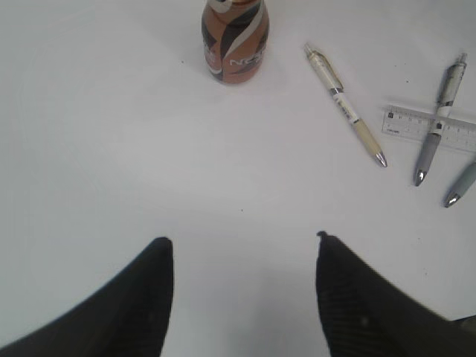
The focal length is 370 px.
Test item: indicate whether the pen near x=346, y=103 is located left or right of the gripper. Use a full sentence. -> Horizontally, the pen near x=346, y=103 is offset from the gripper to the right.
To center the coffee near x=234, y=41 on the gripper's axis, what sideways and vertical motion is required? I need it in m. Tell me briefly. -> Move 0.007 m to the left and 0.061 m up.
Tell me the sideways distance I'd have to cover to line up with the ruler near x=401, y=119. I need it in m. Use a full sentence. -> The left/right displacement of the ruler near x=401, y=119 relative to the tool tip is 0.163 m to the right.
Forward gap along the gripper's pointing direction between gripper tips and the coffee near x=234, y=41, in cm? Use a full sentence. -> In the gripper's forward direction, the gap from the tips to the coffee near x=234, y=41 measures 20.0 cm.
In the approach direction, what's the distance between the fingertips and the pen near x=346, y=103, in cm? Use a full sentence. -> Moving straight along its axis, the tool tip reaches the level of the pen near x=346, y=103 after 26.7 cm.
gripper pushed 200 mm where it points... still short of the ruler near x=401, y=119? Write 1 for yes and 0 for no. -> 1
